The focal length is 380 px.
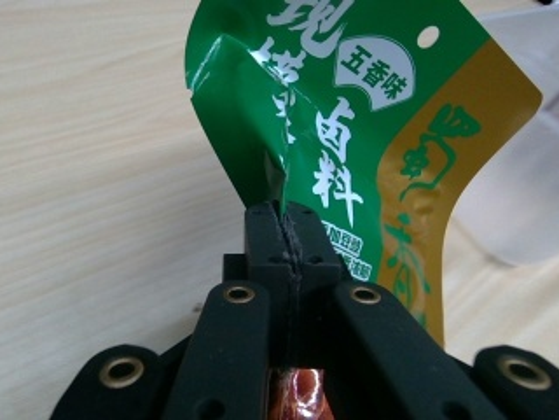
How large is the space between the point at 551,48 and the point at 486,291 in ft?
0.711

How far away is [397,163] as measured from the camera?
0.537ft

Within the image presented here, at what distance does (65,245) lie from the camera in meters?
0.186

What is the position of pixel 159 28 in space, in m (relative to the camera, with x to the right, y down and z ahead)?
(-0.106, -0.159, 0.324)

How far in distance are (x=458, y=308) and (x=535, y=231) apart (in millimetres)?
61

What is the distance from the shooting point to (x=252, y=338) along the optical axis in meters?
0.060

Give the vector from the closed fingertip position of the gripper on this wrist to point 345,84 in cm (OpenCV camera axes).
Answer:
(2.5, -5.3, 2.8)

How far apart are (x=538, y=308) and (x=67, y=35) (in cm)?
38.7

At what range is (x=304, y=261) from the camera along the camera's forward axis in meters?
0.082

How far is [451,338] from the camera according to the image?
0.717ft

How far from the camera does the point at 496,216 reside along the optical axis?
24.2 centimetres

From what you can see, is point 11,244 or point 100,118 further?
point 100,118

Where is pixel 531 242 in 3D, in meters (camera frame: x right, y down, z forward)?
(0.146, 0.019, 0.233)

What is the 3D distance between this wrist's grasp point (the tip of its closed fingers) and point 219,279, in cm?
9.5

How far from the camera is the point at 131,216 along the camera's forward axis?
20.7cm

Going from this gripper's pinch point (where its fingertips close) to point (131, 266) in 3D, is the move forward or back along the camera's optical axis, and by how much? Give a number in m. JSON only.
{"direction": "forward", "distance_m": 0.076}

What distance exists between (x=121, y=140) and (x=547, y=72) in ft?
1.053

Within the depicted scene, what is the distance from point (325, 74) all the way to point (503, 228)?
167mm

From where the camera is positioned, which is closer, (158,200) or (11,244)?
(11,244)

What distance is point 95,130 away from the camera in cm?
23.8

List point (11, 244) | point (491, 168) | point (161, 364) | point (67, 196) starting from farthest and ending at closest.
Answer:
point (491, 168) > point (67, 196) > point (11, 244) > point (161, 364)

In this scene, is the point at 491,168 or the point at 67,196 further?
the point at 491,168

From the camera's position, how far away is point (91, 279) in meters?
0.180

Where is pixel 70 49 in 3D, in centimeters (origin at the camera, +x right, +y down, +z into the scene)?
(-16.2, -12.4, 27.8)

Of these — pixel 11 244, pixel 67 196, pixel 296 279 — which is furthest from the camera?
pixel 67 196

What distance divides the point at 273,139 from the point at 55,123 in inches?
7.23

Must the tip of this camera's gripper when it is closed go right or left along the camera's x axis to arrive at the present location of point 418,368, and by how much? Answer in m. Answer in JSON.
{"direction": "right", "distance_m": 0.021}
